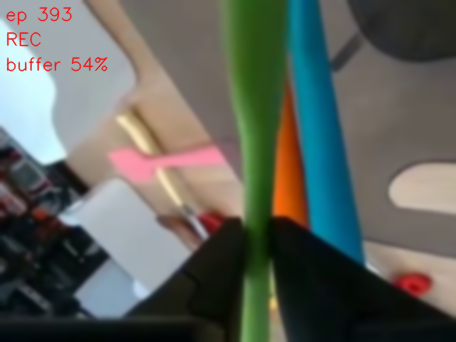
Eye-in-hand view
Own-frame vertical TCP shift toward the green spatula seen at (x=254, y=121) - up
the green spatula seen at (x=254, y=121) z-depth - 8.6 cm
